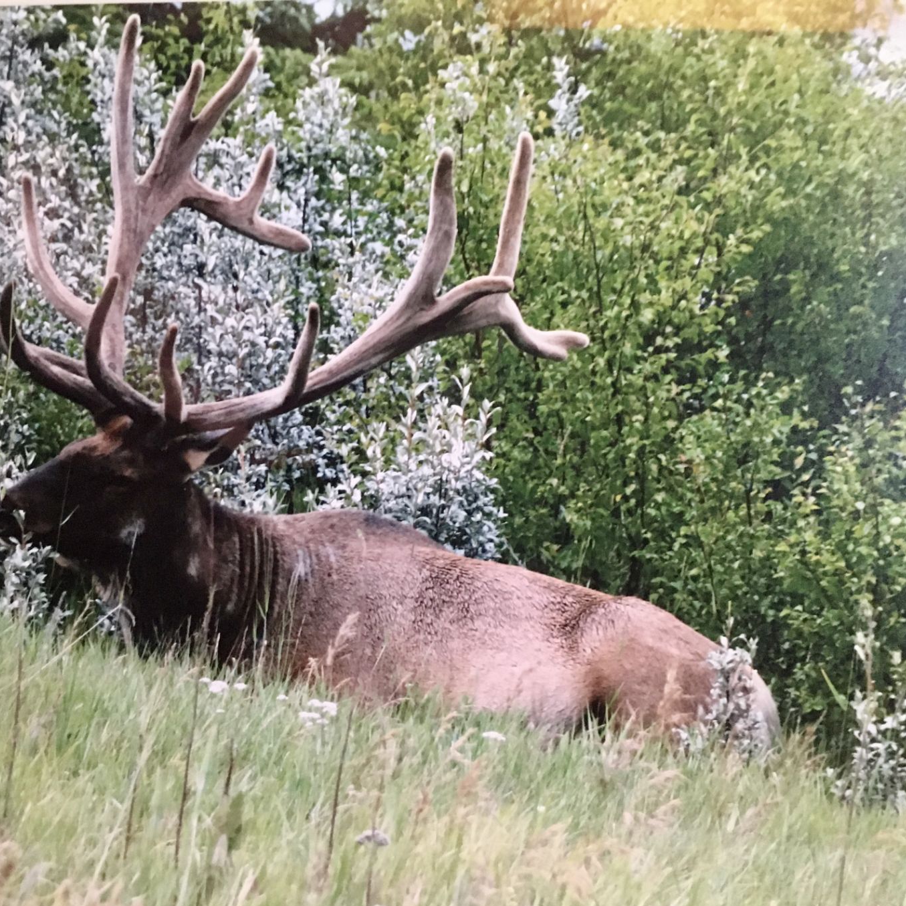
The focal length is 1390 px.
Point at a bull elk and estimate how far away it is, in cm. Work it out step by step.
Pixel: (316, 556)
Endpoints: (27, 248), (765, 736)
Span in the image = sqrt((765 - 27)^2 + (736 - 248)^2) = 885 px
Physical span ≈ 215.0 cm
Distance from the camera = focal length * physical span / span in the image = 1390 * 215.0 / 885 = 337.7 cm
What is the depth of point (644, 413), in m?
3.230
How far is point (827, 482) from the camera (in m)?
3.162
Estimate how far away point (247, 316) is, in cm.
336.3
